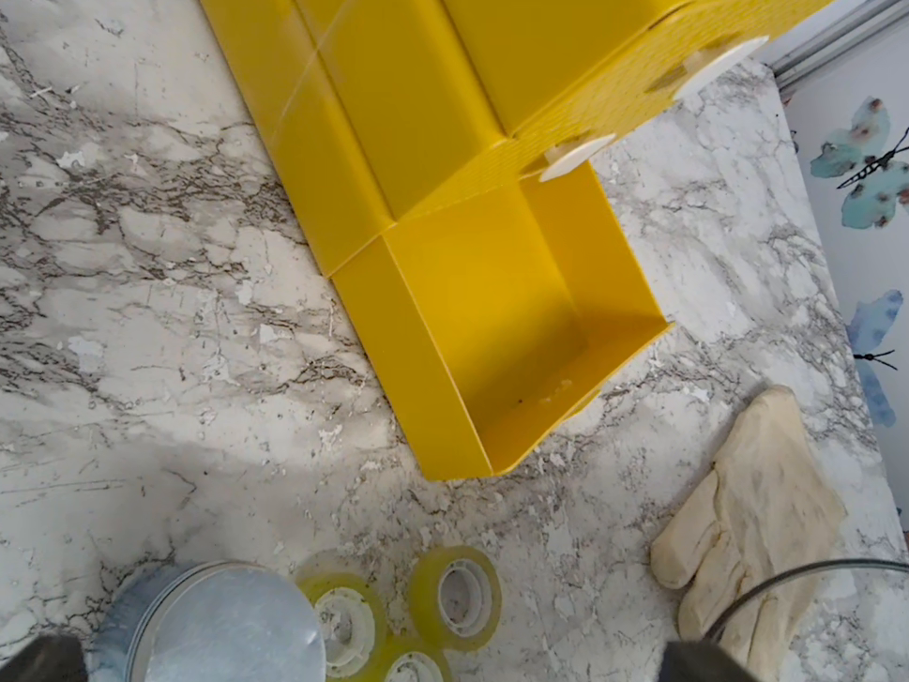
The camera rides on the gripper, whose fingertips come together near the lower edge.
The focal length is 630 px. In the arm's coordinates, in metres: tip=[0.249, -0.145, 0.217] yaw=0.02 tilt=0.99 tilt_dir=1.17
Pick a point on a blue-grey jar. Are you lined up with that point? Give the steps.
Blue-grey jar: at (223, 674)
Going straight down, the gripper lands at: (154, 631)
Offset right in the picture ≈ 0.022 m
Offset up in the picture ≈ -0.012 m
Picture right, in the arm's axes = (cos(yaw), sin(yaw)) = (cos(0.02), sin(0.02)) = (1.000, 0.020)
Picture up, in the arm's axes = (-sin(yaw), cos(yaw)) = (-0.020, 1.000)
Move = offset right · picture right + offset up · picture up = 0.022 · (1.000, 0.020) + (-0.012) · (-0.020, 1.000) = (0.022, -0.012) m
Target = tip + move = (0.249, -0.145) + (0.022, -0.012) = (0.271, -0.157) m
Length of the move = √(0.022² + (-0.012)²) = 0.025 m
Lined up (within 0.02 m)? 0.025 ≥ 0.02, so no
